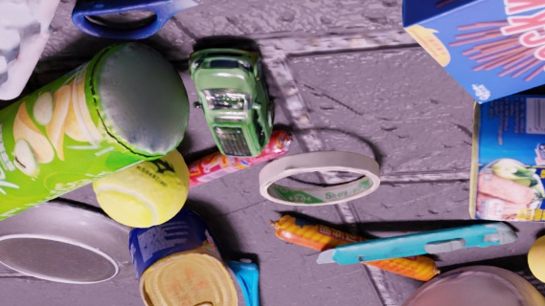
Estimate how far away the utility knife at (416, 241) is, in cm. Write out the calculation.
Edge pixels: (317, 258), (515, 230)
Real span across the line of sight ≈ 16.2 cm
Span in the image = √((515 − 317)² + (258 − 230)²) = 200 px
Focal length ≈ 880 px
Distance = focal length × real span ÷ span in the image = 880 × 16.2 ÷ 200 = 71.3 cm
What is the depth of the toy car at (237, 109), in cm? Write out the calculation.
Edge pixels: (219, 48), (251, 156)
Real span across the line of sight ≈ 7.0 cm
Span in the image = √((251 − 219)² + (156 − 48)²) = 113 px
Distance = focal length × real span ÷ span in the image = 880 × 7.0 ÷ 113 = 54.5 cm
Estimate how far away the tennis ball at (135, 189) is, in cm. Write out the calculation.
Edge pixels: (99, 206), (189, 173)
Real span across the line of sight ≈ 6.7 cm
Span in the image = √((189 − 99)² + (206 − 173)²) = 96 px
Distance = focal length × real span ÷ span in the image = 880 × 6.7 ÷ 96 = 61.4 cm
